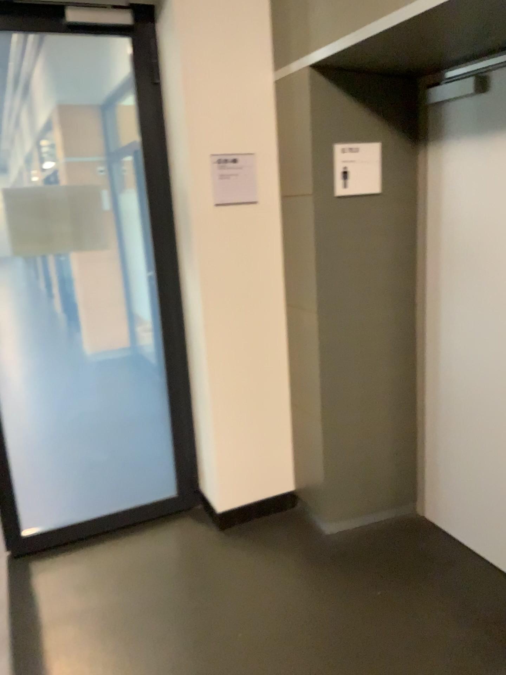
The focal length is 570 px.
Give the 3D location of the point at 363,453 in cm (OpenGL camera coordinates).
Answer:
(53, -59, -270)

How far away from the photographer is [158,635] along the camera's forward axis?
84.4 inches

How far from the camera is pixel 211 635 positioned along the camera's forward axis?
2127mm

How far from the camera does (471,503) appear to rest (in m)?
2.47

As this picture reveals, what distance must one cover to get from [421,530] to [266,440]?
2.82ft

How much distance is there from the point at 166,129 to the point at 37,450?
1748 millimetres

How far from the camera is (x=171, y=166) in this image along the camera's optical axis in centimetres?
268

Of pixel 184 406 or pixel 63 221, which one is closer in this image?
pixel 63 221

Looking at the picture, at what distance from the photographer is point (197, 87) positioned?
2439mm

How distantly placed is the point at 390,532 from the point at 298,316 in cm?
113

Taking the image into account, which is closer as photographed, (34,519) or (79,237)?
(79,237)

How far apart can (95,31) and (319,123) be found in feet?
3.48

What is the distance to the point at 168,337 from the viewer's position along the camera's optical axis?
285 cm

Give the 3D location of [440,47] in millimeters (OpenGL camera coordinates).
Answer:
(659, 989, -1983)

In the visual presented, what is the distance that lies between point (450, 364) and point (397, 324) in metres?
0.30

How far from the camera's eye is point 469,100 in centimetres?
217

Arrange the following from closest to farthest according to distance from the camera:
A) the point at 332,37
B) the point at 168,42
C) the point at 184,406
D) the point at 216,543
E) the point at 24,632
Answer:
the point at 332,37
the point at 24,632
the point at 168,42
the point at 216,543
the point at 184,406

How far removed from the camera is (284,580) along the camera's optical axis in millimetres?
2412

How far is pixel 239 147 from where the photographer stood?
8.30 ft

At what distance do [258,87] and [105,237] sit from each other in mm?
968

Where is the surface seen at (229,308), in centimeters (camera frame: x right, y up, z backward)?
(-11, 10, -265)

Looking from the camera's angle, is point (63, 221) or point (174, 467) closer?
point (63, 221)

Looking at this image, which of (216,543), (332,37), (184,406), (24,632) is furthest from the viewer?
(184,406)
